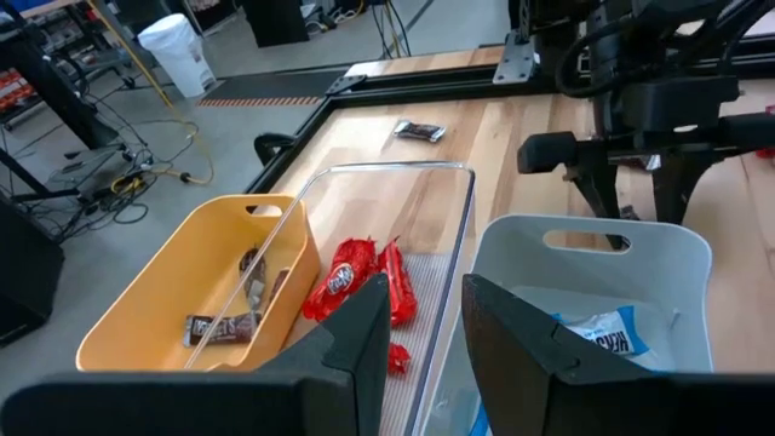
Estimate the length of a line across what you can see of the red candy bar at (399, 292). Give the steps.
Physical span ≈ 7.7 cm
Edge pixels: (388, 244), (406, 322)
Span in the image = √((406 − 388)² + (322 − 244)²) = 80 px
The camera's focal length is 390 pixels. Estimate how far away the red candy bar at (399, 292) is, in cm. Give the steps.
Depth = focal length × physical span ÷ span in the image = 390 × 7.7 ÷ 80 = 37.5 cm
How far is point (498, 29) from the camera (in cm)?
291.1
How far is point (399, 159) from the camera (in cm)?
53.5
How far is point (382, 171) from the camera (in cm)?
52.1
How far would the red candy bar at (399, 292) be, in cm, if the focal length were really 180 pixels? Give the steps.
Depth = focal length × physical span ÷ span in the image = 180 × 7.7 ÷ 80 = 17.3 cm
